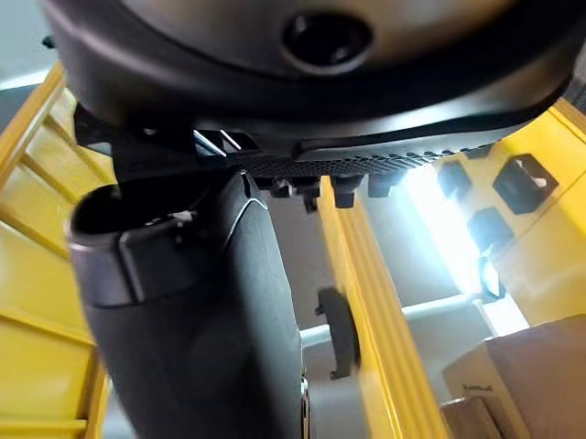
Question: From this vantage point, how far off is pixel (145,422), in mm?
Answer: 55 millimeters

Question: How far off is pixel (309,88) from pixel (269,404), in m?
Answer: 0.071 meters

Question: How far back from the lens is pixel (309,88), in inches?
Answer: 1.9 inches

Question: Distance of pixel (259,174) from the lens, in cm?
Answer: 9.3 centimeters

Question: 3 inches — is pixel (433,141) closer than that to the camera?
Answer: Yes

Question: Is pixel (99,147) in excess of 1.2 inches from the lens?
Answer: Yes

